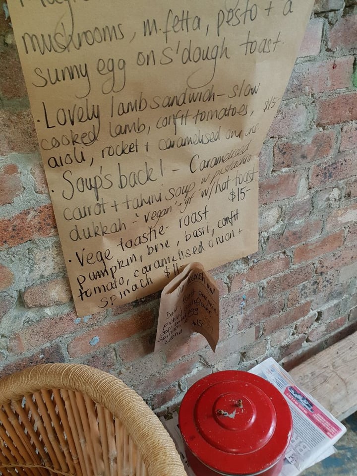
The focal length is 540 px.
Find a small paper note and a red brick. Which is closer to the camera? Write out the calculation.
Small paper note: pixel (189, 307), depth ≈ 126.1 cm
Red brick: pixel (48, 330), depth ≈ 111.2 cm
Compare the depths: 111.2 < 126.1
Answer: red brick
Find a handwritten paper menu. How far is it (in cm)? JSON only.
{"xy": [154, 129], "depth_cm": 98.1}
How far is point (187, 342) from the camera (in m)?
1.36
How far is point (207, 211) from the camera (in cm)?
114.1
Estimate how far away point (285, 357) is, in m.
1.64
